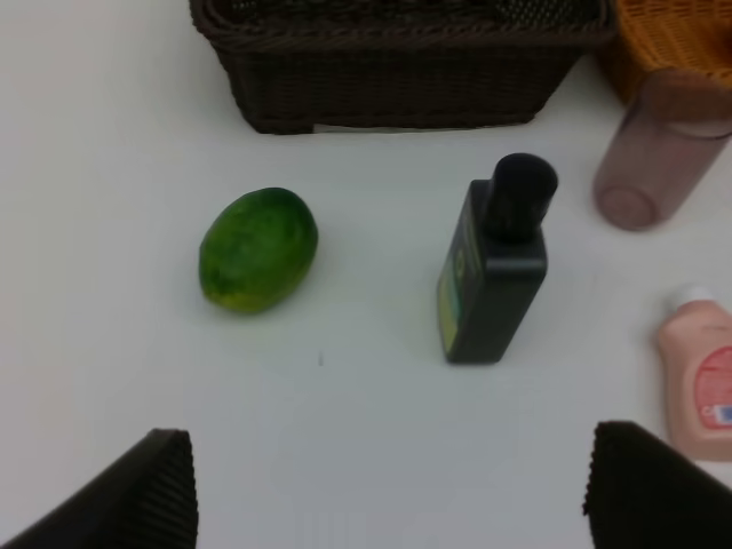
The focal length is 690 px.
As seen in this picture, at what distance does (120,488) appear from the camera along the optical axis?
0.098 metres

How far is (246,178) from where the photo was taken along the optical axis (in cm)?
50.0

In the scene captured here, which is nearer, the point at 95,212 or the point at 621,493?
the point at 621,493

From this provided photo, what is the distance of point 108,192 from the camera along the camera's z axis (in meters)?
0.479

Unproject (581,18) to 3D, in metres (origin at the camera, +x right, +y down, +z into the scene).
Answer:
(0.149, -0.184, 0.497)

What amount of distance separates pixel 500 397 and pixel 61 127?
0.363m

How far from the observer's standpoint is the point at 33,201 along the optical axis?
0.467m

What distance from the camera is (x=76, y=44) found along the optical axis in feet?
1.829

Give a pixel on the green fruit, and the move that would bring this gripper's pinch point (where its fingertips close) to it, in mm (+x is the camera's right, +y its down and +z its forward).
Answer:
(257, 248), offset (-67, -47, 265)

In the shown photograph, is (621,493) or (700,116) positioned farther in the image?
(700,116)

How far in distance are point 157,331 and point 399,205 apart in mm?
190

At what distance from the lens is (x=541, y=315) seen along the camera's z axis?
0.465 m

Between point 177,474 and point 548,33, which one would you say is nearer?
point 177,474

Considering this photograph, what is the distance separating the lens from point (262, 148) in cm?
51.8

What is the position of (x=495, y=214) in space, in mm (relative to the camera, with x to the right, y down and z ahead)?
(61, -31, 341)

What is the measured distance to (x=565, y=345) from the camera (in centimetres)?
45.3

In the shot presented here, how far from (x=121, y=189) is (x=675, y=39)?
46.8cm

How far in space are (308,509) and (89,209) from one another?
0.248 metres
